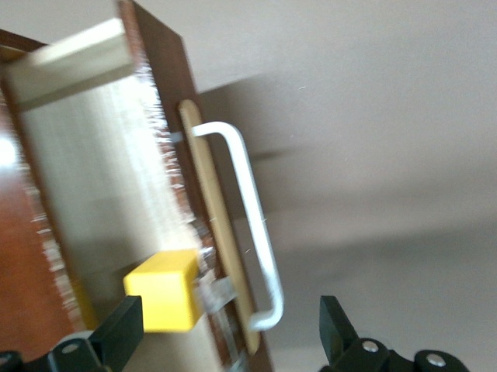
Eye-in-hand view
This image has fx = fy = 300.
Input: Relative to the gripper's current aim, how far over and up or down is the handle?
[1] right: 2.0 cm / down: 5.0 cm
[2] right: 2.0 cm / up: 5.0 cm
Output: 1
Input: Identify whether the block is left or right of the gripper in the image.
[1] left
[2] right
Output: 1
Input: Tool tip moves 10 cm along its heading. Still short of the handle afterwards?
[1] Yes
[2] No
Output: 2
